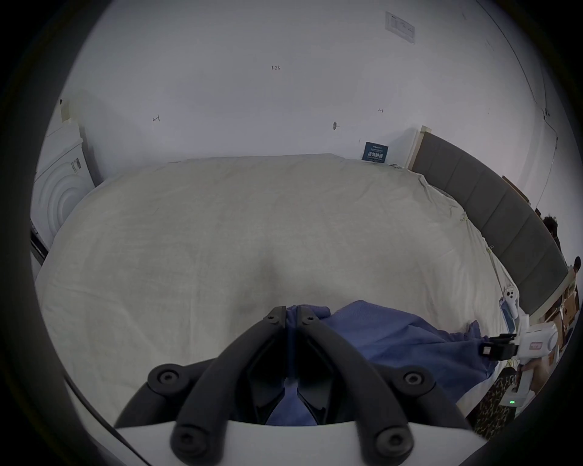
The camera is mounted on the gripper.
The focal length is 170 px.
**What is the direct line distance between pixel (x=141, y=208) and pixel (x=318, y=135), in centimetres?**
roughly 89.8 centimetres

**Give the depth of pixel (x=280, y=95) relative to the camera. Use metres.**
Somewhere near 0.667 metres.

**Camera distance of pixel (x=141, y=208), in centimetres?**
Roughly 42.1 centimetres.

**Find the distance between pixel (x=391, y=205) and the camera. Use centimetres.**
I'd estimate 54.7 centimetres.

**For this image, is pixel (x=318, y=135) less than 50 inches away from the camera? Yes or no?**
yes

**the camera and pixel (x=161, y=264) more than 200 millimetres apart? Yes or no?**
yes

